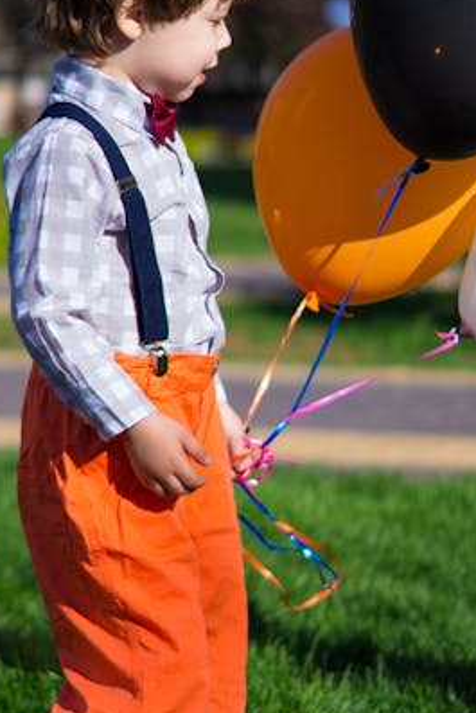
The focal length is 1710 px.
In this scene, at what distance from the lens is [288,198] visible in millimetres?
3018

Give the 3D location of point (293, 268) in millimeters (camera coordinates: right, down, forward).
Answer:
(100, -158, 3073)

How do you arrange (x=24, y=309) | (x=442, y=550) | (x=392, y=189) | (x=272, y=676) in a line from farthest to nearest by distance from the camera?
1. (x=442, y=550)
2. (x=272, y=676)
3. (x=392, y=189)
4. (x=24, y=309)

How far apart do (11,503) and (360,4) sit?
125 inches

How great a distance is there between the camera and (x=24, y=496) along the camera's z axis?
8.56 feet

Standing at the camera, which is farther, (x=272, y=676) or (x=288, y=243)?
(x=272, y=676)

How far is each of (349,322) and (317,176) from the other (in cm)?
832

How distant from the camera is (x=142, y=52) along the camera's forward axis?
8.48 feet

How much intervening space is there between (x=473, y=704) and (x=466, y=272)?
1007mm

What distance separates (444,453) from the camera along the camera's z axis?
6613 mm

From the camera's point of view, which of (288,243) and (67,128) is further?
(288,243)

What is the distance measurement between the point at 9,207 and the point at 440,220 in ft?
2.70

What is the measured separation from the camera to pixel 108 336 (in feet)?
8.31

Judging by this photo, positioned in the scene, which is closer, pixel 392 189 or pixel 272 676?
pixel 392 189

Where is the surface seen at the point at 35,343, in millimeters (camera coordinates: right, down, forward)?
(-291, -18, 2445)

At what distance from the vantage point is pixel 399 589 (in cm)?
438

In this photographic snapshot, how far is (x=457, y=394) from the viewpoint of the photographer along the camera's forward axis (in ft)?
27.2

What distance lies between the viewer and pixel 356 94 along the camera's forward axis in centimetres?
299

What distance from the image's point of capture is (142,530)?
2.52 metres

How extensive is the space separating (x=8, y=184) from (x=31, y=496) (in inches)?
18.6

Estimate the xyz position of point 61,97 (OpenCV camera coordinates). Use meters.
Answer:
(-0.26, -0.39, 2.56)

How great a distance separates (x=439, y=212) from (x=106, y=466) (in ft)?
2.70

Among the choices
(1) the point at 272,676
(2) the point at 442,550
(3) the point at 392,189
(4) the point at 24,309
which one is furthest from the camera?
(2) the point at 442,550
